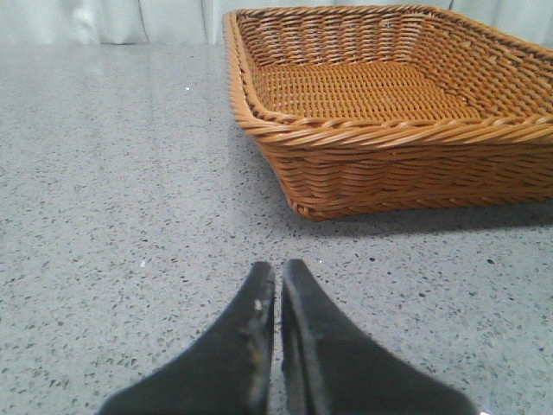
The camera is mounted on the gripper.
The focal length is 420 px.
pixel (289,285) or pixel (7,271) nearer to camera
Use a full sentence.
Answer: From the camera's viewpoint, the closer of pixel (289,285) and pixel (7,271) is pixel (289,285).
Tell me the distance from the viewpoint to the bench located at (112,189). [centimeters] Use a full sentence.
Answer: Judging by eye, the bench located at (112,189) is 26.9 cm from the camera.
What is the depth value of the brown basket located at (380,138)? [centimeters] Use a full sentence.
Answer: The brown basket located at (380,138) sits 18.5 cm from the camera.
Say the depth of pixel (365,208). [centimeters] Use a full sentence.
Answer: From where the picture was taken, pixel (365,208) is about 23.3 cm away.
